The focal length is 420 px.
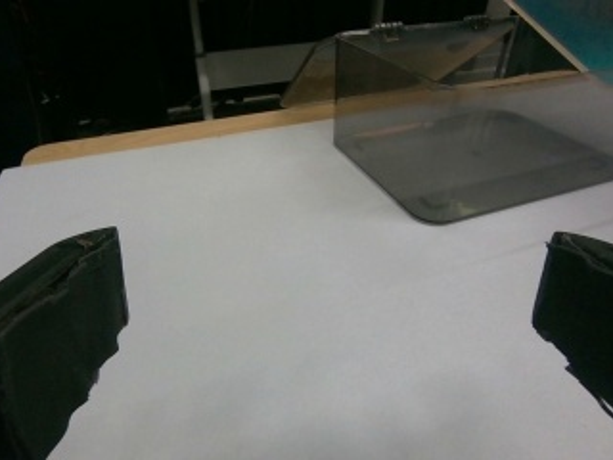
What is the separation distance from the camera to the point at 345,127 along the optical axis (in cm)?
37.4

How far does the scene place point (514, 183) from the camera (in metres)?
0.305

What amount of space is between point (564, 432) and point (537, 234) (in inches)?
5.89

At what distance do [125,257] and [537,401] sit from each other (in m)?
0.246

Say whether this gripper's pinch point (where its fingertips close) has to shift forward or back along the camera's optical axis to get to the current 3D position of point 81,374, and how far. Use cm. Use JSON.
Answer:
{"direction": "back", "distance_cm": 4.5}

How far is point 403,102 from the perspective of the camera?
0.933 ft

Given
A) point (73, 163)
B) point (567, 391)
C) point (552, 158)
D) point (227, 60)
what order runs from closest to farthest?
point (567, 391) → point (552, 158) → point (73, 163) → point (227, 60)

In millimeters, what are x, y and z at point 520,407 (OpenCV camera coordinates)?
(97, 80, 191)

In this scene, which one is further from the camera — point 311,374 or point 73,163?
point 73,163

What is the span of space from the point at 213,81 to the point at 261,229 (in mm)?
1558

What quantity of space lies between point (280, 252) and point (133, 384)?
0.120 m

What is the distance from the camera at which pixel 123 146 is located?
0.448m

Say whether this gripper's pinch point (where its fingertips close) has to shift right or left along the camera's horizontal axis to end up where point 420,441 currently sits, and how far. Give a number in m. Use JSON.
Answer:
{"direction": "right", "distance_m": 0.043}

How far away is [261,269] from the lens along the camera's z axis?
264mm

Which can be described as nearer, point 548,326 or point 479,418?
point 548,326

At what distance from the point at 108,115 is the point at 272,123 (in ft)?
4.723

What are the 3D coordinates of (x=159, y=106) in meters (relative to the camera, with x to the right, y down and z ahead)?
(-0.576, -0.485, 1.610)

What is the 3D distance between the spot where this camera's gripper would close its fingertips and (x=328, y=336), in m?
0.119

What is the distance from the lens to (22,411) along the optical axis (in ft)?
0.182

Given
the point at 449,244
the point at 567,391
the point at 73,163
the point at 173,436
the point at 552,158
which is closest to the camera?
the point at 173,436

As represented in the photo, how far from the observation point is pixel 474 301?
0.799ft

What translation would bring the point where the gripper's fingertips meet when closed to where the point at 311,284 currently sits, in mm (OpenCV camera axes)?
(-3, 26, 140)

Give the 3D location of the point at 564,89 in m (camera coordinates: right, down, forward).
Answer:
(0.165, -0.090, 0.271)

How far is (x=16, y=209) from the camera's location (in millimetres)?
316

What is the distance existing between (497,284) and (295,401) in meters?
0.143

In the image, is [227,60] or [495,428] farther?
[227,60]

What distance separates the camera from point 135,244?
0.283 metres
